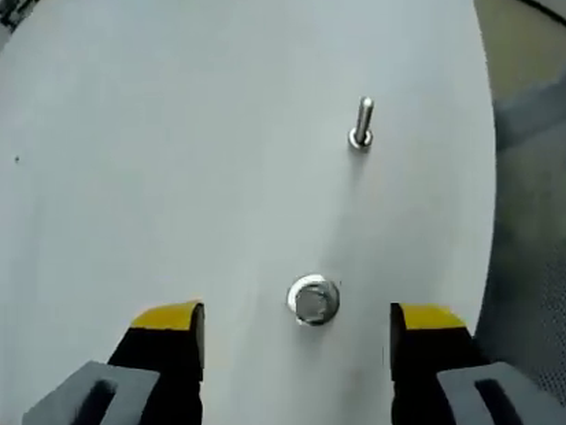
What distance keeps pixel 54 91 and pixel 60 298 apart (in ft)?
1.031

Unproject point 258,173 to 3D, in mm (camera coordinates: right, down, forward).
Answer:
(-21, -33, 242)

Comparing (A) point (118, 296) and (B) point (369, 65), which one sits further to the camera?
(B) point (369, 65)

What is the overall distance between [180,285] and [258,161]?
12.5cm

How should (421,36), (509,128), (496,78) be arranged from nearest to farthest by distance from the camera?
(509,128) → (421,36) → (496,78)

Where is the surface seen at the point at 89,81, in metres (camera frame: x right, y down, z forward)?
(-0.273, -0.171, 0.308)

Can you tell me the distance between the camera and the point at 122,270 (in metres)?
0.236

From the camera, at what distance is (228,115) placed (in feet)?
0.853

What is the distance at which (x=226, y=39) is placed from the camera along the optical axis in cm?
28.7

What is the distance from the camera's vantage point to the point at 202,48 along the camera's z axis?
0.289m

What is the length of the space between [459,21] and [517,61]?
56.47 inches

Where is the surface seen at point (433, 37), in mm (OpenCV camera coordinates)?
(174, -196, 256)

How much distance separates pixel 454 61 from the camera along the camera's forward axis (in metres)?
0.246

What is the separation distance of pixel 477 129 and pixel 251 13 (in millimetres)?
293

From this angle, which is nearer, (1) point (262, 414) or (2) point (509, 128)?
(1) point (262, 414)

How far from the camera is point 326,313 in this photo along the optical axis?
0.684 feet

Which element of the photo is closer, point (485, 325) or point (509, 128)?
point (485, 325)

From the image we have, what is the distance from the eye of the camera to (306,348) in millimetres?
204

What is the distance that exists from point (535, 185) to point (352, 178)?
182 mm

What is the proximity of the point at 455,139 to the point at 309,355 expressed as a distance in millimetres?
224

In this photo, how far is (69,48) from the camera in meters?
0.347

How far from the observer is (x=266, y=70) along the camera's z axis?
0.878ft

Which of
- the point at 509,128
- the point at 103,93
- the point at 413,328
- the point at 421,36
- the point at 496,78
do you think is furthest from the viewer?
the point at 496,78
